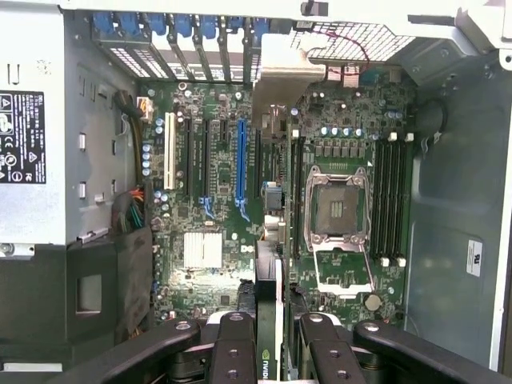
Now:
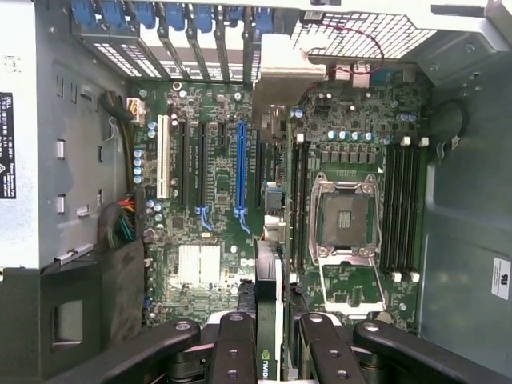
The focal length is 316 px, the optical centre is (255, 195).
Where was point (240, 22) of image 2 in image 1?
[240, 29]
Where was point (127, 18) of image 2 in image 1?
[141, 26]
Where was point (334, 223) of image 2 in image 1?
[327, 212]
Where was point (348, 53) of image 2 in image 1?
[339, 56]
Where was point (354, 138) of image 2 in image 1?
[346, 133]
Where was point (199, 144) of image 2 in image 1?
[203, 139]
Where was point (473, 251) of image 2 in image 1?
[451, 235]
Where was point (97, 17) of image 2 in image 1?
[114, 25]
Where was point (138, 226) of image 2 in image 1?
[147, 214]
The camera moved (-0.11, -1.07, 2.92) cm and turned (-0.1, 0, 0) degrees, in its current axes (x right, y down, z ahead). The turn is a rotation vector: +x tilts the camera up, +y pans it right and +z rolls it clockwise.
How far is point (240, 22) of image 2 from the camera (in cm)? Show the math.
Match in image 1: (240, 29)
Lens distortion: small
Corrected for the turn = (240, 29) rotated by (0.1, 0, 0) degrees = (240, 28)
Disparity in y = 28 - 22 = 6 px, too small to triangulate
Estimated depth ≈ 22.1 cm
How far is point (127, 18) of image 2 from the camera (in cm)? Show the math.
Match in image 1: (141, 26)
Lens distortion: small
Corrected for the turn = (141, 26) rotated by (0.1, 0, 0) degrees = (141, 25)
Disparity in x = 141 - 127 = 14 px
Pixels from centre = 141 - 255 = -114 px
Depth = (focal length × move right - pixels from centre × move ahead) / disparity = (316 × (-0.11) - (-114) × 2.92) / 14 = (-34.76 - (-332.88)) / 14 = 298.12 / 14 = 21.3 cm
